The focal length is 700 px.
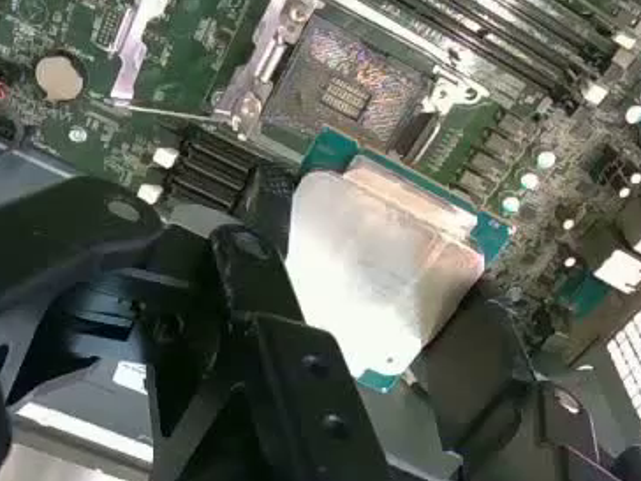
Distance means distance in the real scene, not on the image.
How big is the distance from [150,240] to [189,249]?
11mm

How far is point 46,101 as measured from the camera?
319mm

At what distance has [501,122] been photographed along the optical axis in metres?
0.312

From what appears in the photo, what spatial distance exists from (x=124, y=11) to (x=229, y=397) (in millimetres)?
251

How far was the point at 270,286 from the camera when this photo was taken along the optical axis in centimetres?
10.4

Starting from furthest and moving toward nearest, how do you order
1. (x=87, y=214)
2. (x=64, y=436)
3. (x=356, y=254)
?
(x=64, y=436) > (x=356, y=254) > (x=87, y=214)

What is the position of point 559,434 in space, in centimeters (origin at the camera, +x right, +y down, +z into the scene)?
(3.7, 3.0, 10.6)

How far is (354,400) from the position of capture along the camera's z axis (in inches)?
3.25

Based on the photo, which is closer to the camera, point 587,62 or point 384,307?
point 384,307

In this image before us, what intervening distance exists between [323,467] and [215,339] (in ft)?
0.121

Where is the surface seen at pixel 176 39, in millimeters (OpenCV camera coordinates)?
(-61, -85, 305)

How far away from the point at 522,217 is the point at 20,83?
0.241m

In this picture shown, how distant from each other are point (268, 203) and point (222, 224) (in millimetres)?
14

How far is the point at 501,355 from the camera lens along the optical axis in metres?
0.129

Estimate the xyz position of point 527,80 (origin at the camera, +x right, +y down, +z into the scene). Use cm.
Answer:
(8.9, -6.9, 30.5)

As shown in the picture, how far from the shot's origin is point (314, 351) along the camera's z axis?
0.288ft

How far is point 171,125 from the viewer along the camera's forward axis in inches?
12.78

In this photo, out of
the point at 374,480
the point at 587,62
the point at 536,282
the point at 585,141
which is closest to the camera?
the point at 374,480

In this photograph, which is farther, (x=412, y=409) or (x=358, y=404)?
(x=412, y=409)

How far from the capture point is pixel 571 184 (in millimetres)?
333

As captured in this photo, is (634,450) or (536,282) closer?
(634,450)

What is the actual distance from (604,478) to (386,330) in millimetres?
65

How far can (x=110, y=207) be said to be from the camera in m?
0.103
